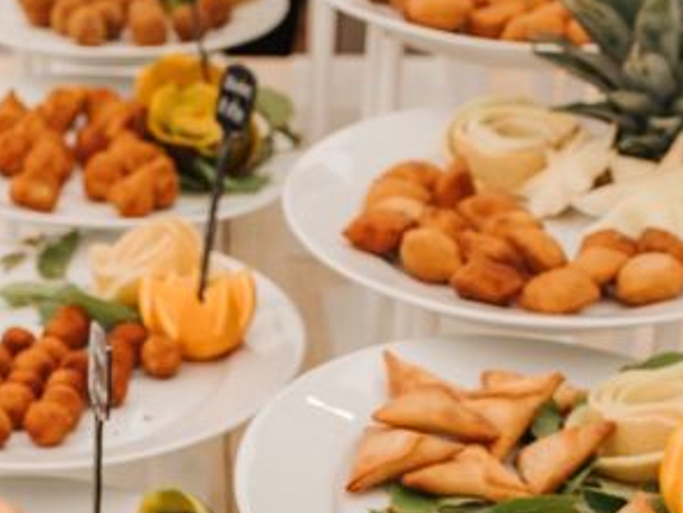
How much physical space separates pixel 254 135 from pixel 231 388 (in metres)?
0.46

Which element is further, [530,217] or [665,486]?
[530,217]

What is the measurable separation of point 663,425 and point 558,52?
0.53 metres

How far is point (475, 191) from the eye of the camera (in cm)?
159

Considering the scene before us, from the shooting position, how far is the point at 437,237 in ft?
4.66

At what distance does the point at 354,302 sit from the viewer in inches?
81.7

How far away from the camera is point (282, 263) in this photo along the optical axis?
7.22 ft

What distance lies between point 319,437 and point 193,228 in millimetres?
539

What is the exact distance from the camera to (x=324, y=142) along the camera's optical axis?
1.67 m

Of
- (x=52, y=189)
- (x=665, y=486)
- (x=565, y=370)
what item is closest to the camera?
(x=665, y=486)

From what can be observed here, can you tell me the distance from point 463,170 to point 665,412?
0.40 metres

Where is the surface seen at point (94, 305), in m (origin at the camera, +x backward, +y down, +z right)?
(-1.56, 0.04, -0.21)

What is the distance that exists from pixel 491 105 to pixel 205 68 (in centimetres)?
36

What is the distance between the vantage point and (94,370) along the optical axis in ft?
3.87

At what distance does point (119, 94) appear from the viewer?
208 centimetres

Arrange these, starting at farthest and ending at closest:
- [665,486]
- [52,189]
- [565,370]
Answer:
1. [52,189]
2. [565,370]
3. [665,486]

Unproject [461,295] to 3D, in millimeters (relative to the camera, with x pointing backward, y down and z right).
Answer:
(-1406, 30, 89)

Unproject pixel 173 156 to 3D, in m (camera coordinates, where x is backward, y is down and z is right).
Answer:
(-1.85, -0.10, -0.17)

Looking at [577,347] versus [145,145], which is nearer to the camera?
[577,347]

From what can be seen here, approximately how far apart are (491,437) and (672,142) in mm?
473

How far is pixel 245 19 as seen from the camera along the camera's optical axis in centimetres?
219

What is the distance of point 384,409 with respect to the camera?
1.25 metres

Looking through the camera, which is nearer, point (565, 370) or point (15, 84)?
point (565, 370)
